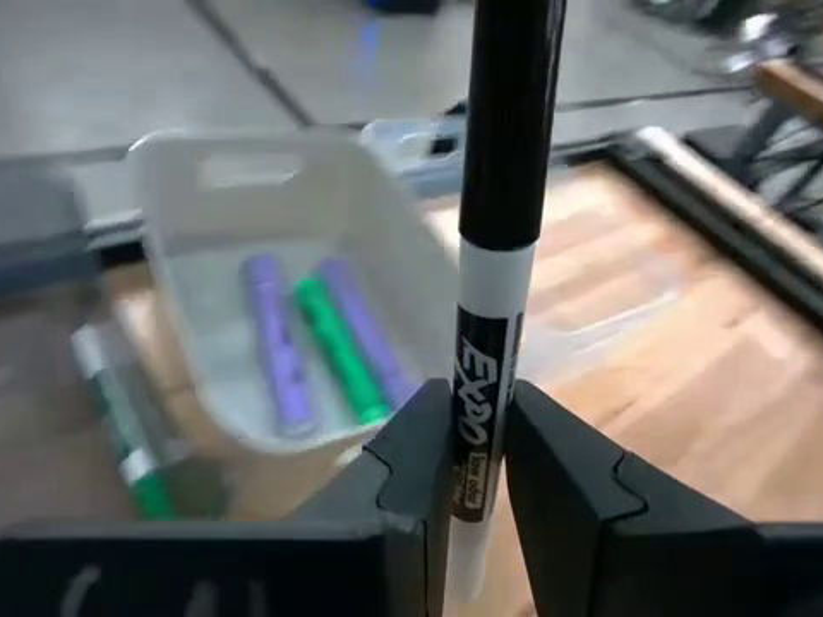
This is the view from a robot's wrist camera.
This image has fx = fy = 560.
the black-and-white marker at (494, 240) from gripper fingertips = 4.4 cm.
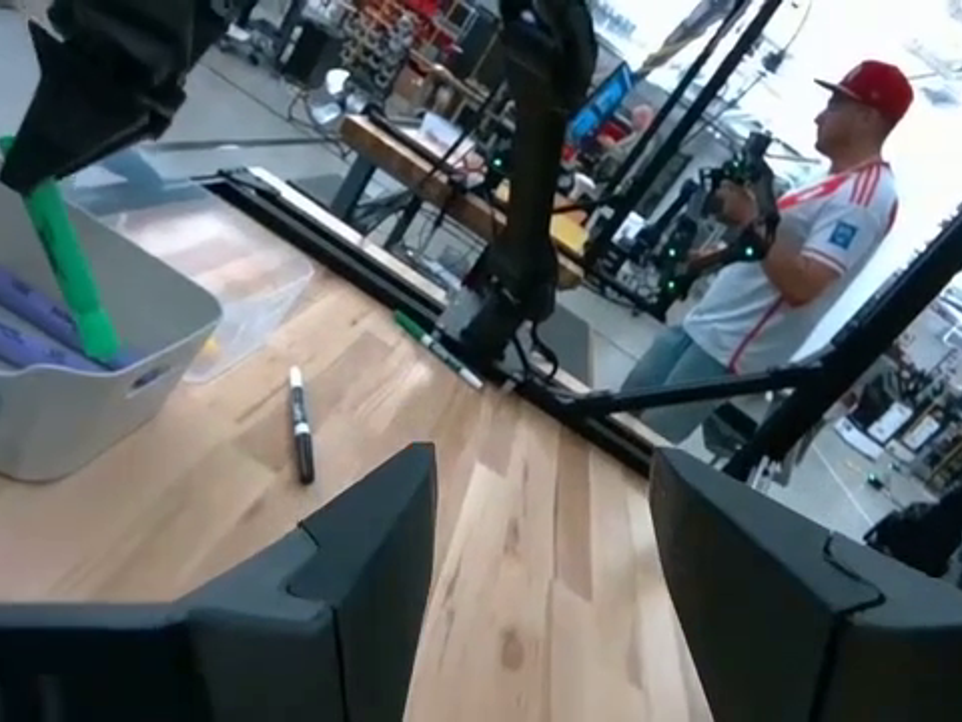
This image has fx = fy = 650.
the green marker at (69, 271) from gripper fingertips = 36.9 cm.
